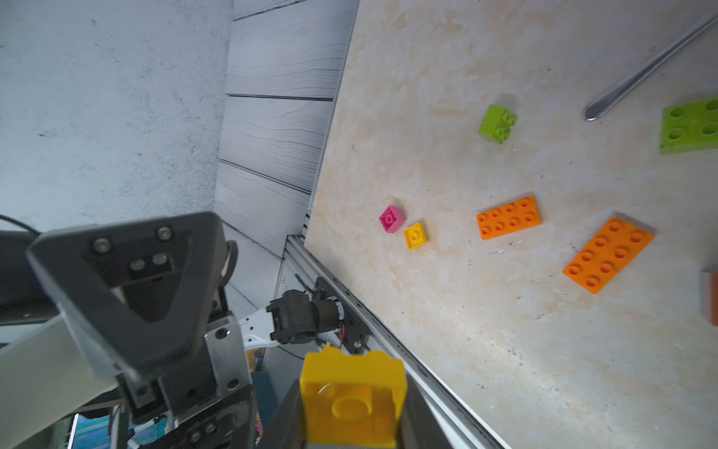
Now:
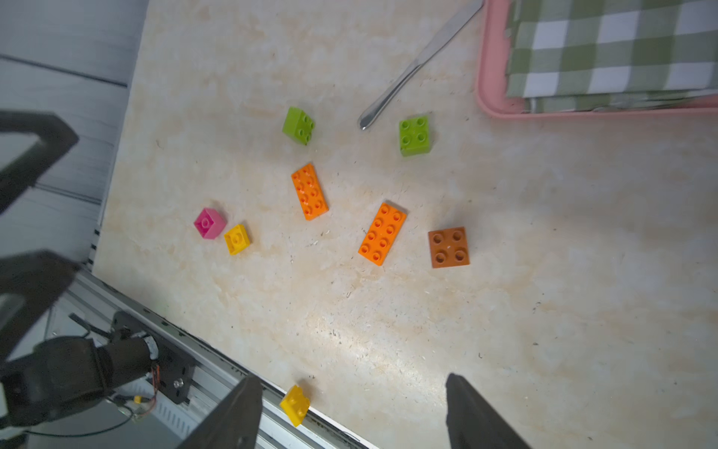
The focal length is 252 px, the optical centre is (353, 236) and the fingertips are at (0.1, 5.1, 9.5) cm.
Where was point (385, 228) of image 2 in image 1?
[612, 250]
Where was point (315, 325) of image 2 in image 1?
[491, 337]
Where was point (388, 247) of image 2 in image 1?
[613, 274]
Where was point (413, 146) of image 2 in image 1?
[690, 142]
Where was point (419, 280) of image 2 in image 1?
[665, 326]
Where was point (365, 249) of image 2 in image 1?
[575, 270]
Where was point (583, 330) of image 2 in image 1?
out of view
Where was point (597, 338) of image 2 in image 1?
out of view
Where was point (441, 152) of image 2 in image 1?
out of view
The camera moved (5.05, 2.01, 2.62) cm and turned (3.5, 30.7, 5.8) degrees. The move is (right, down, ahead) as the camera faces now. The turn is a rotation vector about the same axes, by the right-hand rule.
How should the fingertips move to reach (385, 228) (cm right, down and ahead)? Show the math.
Same point in image 1: (612, 250)
Lens distortion: small
Corrected for the turn = (612, 250) rotated by (-3.5, -30.7, -5.8) degrees = (422, 246)
Parallax in x = 422 - 385 = 37 px
Pixels from centre = 422 - 353 = 69 px
Depth = (focal length * move right - pixels from centre * move ahead) / parallax = (252 * 5.05 - 69 * 2.62) / 37 = (1272.6 - 180.78) / 37 = 1091.82 / 37 = 29.5 cm
Right of the camera ≈ 3.6 cm
Down from the camera ≈ -0.9 cm
Offset = (right, down, depth) - fingertips = (3.6, -0.9, 29.5) - (0.1, 5.1, 9.5) = (3.5, -6.0, 20.0) cm
Between the fingers? no
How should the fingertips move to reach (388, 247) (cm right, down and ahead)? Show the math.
Same point in image 1: (613, 274)
Lens distortion: small
Corrected for the turn = (613, 274) rotated by (-3.5, -30.7, -5.8) degrees = (425, 264)
Parallax in x = 425 - 388 = 37 px
Pixels from centre = 425 - 353 = 72 px
Depth = (focal length * move right - pixels from centre * move ahead) / parallax = (252 * 5.05 - 72 * 2.62) / 37 = (1272.6 - 188.64) / 37 = 1083.96 / 37 = 29.3 cm
Right of the camera = (x - centre x) * depth / focal length = (388 - 353) * 29.3 / 252 = 4.1 cm
Down from the camera = (y - centre y) * depth / focal length = (247 - 236) * 29.3 / 252 = 1.3 cm
Offset = (right, down, depth) - fingertips = (4.1, 1.3, 29.3) - (0.1, 5.1, 9.5) = (4.0, -3.8, 19.8) cm
Between the fingers? no
